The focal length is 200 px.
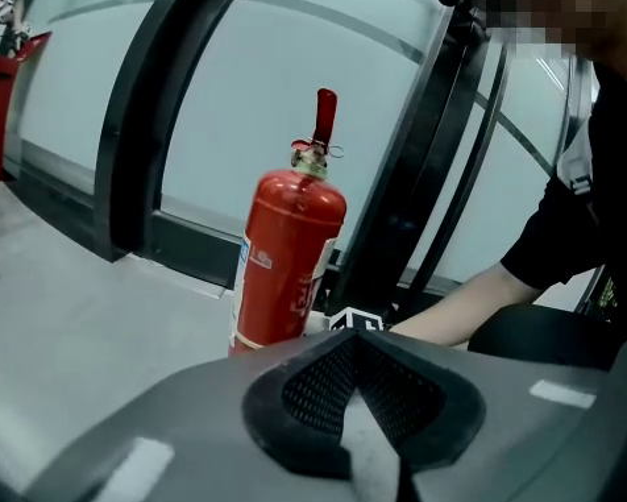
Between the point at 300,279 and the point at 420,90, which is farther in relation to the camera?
the point at 420,90

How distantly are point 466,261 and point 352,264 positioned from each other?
1.446 feet

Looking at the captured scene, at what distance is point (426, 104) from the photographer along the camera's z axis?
0.404 meters

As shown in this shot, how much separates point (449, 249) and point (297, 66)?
0.721 meters

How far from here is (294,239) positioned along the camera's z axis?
22.7 centimetres

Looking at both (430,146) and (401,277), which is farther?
(401,277)

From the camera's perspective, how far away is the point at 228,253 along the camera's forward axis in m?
0.570

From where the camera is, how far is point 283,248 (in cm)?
23.1

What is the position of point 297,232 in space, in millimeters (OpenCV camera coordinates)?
(-19, -21, 224)

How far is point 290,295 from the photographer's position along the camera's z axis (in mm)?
257

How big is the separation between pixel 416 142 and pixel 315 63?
349 millimetres

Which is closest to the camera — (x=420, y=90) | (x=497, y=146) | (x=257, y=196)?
(x=257, y=196)

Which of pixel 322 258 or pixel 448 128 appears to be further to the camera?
pixel 448 128

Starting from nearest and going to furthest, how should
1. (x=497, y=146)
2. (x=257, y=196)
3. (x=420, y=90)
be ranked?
(x=257, y=196) → (x=420, y=90) → (x=497, y=146)

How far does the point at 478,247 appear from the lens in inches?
22.23

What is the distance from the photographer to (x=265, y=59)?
39.8 cm

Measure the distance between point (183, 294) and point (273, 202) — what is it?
1.574 ft

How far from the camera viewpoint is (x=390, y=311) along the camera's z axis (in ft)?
2.089

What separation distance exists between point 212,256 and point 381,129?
591 millimetres

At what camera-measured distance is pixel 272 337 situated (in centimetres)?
27.7

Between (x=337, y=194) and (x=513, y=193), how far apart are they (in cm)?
76.0

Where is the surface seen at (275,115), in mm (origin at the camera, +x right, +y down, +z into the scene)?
(-110, -346, 455)

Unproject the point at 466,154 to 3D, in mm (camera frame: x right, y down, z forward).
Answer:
(454, -292, 446)
